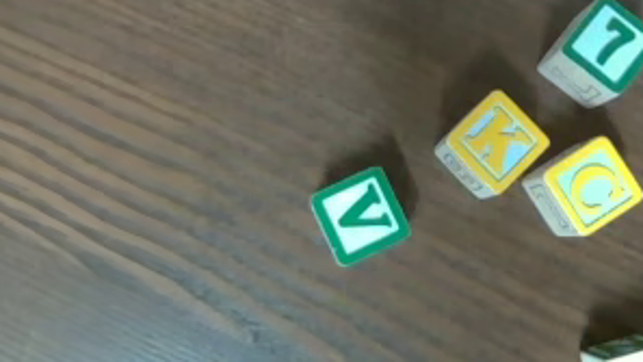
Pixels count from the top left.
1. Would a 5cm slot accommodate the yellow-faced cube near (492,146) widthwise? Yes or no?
Yes
